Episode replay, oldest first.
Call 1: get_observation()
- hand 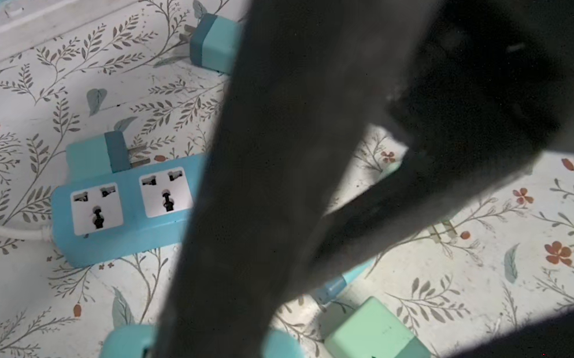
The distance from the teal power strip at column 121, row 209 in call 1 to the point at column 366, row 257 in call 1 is 20.2 centimetres.
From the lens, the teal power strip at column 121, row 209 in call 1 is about 25.2 centimetres away.
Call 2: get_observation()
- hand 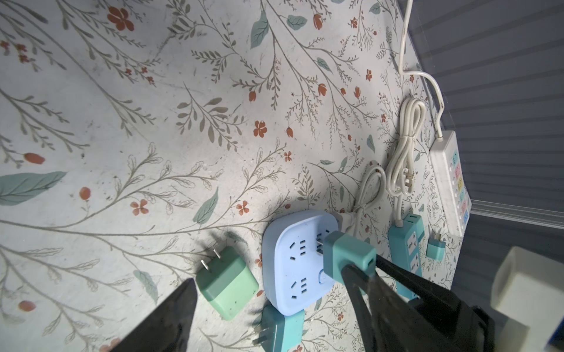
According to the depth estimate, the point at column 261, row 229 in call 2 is 22.1 centimetres from the camera.
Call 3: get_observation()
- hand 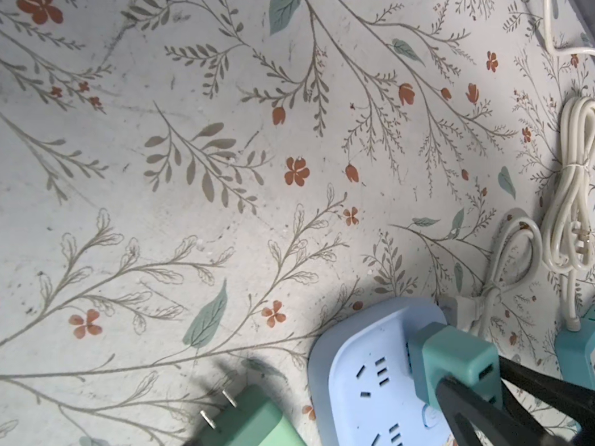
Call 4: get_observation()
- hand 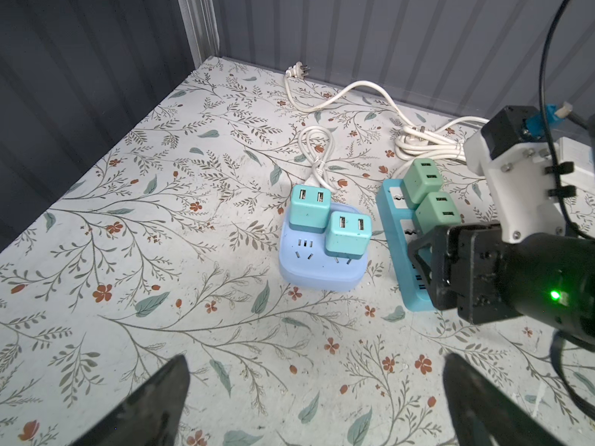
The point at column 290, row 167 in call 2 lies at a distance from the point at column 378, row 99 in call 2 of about 21.0 centimetres.
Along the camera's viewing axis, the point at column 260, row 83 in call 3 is 22.8 centimetres out.
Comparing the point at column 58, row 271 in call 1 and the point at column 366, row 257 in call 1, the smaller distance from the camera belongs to the point at column 366, row 257 in call 1.
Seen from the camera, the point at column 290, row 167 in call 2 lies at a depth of 23.6 centimetres.
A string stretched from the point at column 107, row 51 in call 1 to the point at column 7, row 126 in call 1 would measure 11.8 centimetres.
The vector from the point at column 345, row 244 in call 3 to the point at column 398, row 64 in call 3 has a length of 12.8 centimetres.
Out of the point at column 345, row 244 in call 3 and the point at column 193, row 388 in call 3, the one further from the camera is the point at column 345, row 244 in call 3.
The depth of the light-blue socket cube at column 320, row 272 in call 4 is 26.5 centimetres.
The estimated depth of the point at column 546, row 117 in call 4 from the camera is 17.0 centimetres.
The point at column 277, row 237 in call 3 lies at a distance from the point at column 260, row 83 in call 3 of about 8.2 centimetres.
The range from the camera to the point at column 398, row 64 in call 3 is 27.0 centimetres.
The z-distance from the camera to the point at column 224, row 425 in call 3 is 19.8 centimetres.
